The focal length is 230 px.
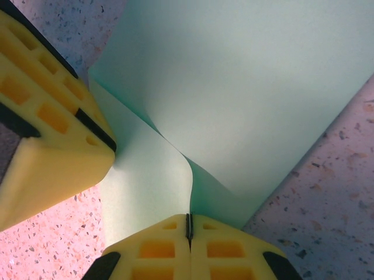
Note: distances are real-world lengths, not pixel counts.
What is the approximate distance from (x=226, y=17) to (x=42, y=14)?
4.22 inches

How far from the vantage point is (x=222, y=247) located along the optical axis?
0.07 meters

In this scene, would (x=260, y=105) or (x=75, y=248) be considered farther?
(x=75, y=248)

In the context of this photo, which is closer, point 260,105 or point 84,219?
point 260,105

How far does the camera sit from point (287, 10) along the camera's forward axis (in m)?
0.08

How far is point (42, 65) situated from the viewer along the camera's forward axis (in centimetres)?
7.8

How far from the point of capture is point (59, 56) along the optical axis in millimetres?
95

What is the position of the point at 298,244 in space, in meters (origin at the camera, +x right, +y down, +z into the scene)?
(0.039, 0.036, 0.079)

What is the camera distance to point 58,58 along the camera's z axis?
94 millimetres

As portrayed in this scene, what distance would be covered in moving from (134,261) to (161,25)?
90 millimetres

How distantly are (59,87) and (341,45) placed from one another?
0.10 m

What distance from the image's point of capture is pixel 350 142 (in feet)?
0.24

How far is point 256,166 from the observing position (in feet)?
0.28

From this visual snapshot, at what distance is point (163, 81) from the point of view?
0.322 feet

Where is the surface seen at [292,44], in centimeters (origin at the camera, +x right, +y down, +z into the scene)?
(3.6, -3.4, 7.8)

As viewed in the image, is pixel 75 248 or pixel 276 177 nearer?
pixel 276 177

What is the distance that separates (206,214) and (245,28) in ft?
0.24
